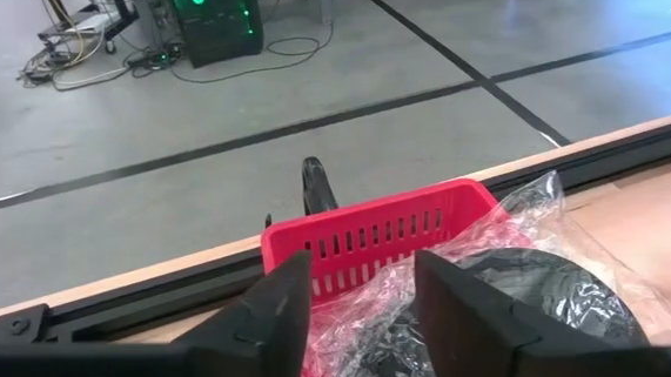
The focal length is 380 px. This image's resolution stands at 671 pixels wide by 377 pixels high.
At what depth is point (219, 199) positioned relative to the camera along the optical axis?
1.551 meters

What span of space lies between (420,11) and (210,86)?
1.670m

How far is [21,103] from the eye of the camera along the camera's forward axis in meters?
2.292

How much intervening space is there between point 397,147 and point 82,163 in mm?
1491

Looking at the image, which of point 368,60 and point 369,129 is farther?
point 368,60

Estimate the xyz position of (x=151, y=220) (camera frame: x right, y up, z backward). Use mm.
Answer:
(-728, -126, -1488)

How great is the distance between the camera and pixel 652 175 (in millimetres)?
268

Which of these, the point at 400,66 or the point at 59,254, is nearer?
the point at 59,254

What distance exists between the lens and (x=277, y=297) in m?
0.073

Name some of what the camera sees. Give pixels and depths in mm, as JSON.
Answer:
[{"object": "bagged black toiletry", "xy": [555, 294], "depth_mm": 131}]

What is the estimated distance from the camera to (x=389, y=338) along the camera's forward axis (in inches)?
5.29

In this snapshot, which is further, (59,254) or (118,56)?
(118,56)

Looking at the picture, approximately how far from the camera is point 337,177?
62.74 inches

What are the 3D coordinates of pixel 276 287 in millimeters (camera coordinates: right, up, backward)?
(-12, -20, -78)

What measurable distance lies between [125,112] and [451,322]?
2.419 metres

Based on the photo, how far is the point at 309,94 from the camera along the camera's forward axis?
2.125 m

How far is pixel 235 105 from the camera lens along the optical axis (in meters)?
2.097

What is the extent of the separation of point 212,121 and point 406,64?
117.6 cm
